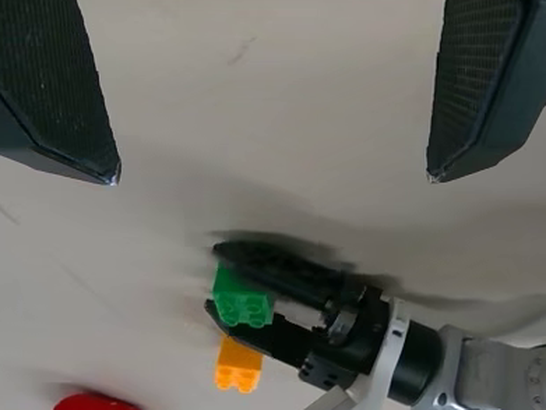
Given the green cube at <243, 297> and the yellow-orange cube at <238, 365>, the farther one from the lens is the yellow-orange cube.
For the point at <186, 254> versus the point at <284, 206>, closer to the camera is the point at <284, 206>.
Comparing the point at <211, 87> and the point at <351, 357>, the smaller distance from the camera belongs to the point at <211, 87>.
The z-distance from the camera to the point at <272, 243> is 31.6 cm.
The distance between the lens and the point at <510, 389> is 28.0 cm.
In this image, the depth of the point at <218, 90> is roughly 23.9 cm.
